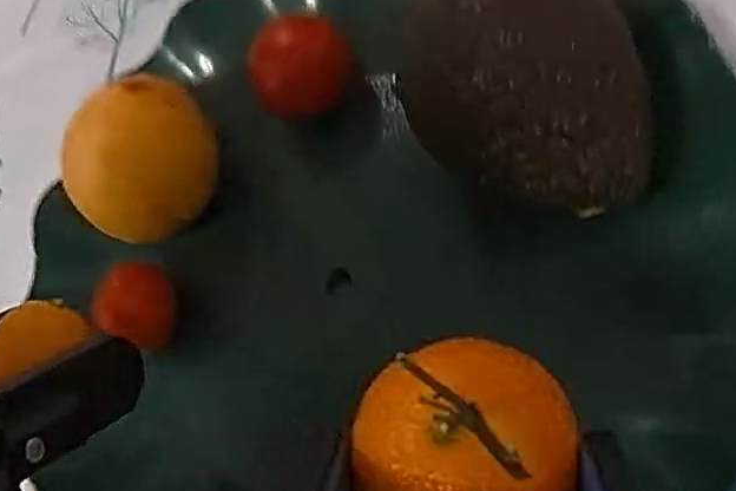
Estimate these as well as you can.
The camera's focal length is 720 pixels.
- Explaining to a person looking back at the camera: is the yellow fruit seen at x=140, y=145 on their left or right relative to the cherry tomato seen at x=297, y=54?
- right
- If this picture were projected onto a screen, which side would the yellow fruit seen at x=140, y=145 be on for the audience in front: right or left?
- left
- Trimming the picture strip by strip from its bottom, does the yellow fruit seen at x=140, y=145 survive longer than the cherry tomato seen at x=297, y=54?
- no
